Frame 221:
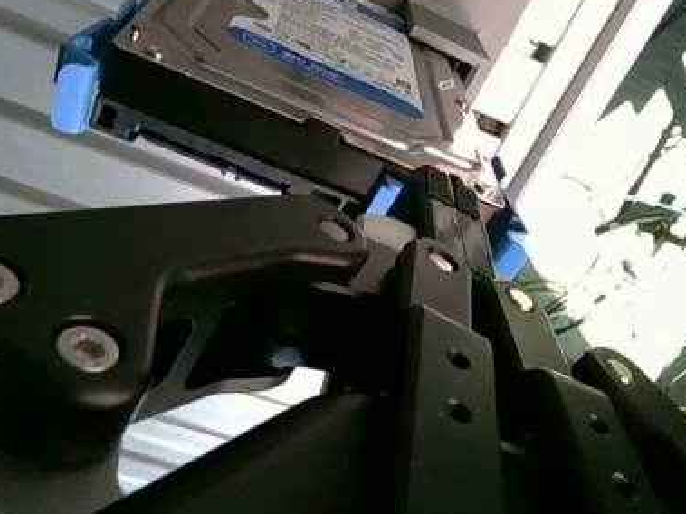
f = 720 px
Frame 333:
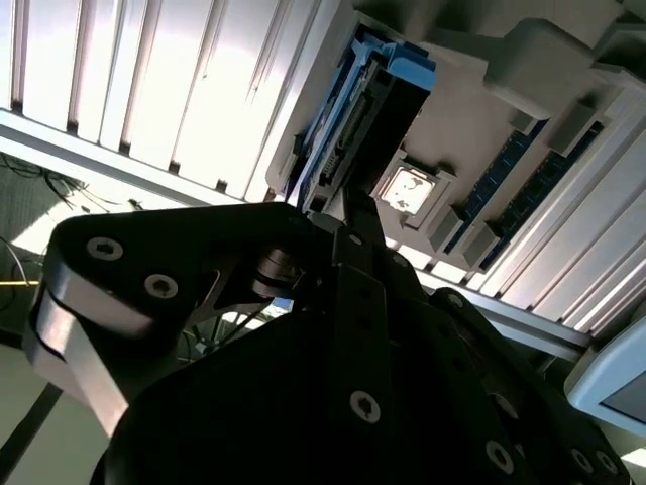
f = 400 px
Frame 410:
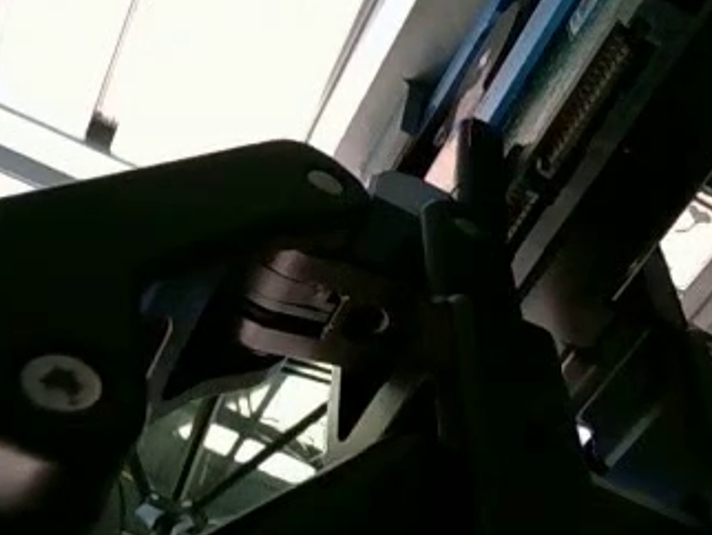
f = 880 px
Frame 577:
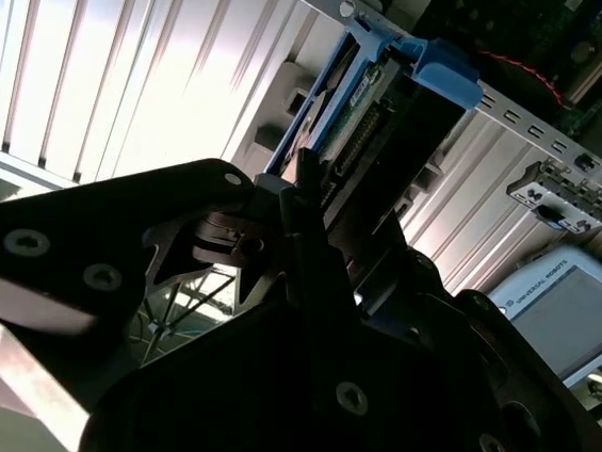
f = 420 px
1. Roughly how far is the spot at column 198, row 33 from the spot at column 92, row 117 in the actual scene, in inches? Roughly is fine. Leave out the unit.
6
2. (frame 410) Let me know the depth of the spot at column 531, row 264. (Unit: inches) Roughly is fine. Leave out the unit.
5
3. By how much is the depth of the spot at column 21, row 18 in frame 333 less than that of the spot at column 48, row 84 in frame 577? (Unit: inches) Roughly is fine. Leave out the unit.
7
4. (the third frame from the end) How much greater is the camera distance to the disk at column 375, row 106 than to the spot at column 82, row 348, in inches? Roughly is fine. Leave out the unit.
3
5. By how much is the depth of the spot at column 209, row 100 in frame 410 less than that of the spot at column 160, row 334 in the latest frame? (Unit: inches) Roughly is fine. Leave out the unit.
39
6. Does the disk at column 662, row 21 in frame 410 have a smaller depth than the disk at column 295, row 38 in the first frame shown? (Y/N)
Y.
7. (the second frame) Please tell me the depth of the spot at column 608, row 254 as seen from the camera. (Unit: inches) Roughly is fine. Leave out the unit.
14
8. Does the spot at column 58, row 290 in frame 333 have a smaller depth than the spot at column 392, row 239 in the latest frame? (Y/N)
Y.
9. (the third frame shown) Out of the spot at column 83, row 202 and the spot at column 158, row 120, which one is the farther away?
spot at column 158, row 120
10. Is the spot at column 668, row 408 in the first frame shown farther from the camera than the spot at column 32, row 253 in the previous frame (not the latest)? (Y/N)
Y.
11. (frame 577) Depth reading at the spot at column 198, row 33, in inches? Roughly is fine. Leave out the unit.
16
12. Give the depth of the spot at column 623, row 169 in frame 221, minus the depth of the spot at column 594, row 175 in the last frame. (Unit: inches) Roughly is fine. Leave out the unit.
38
